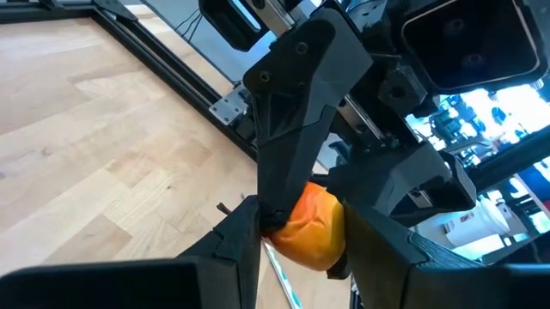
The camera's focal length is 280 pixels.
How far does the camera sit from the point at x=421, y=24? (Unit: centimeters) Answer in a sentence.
Relative to the camera, the point at x=421, y=24 sits at a depth of 12.7cm.

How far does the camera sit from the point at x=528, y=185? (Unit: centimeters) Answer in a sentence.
Relative to the camera, the point at x=528, y=185 sits at a depth of 323.8cm.

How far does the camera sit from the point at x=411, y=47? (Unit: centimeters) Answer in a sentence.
Relative to the camera, the point at x=411, y=47 sits at a depth of 13.4cm.

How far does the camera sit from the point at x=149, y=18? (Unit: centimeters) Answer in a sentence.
Relative to the camera, the point at x=149, y=18 sits at a depth of 63.8cm.

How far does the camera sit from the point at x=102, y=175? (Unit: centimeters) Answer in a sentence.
Relative to the camera, the point at x=102, y=175 sits at a depth of 36.5cm.

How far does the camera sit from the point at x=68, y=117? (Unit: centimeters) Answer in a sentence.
Relative to the camera, the point at x=68, y=117 sits at a depth of 38.2cm.

